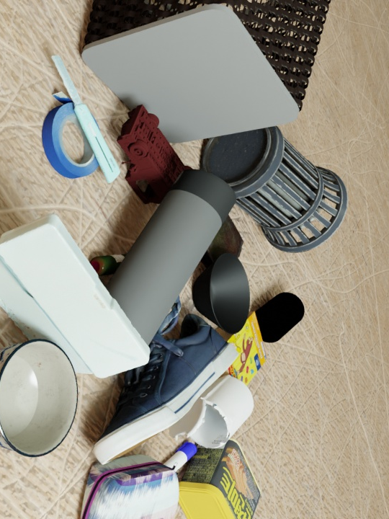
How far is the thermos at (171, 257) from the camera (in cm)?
82.6
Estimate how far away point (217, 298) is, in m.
0.990
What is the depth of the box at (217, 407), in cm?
94.4
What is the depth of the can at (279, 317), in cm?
117.4
